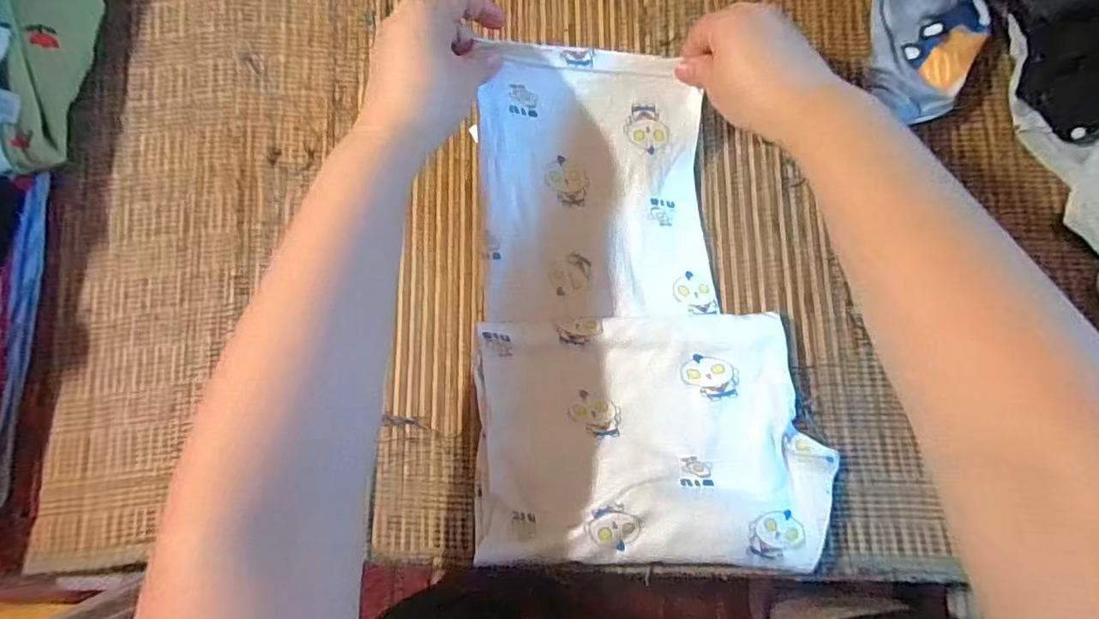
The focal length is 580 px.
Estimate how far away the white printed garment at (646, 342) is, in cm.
38.8
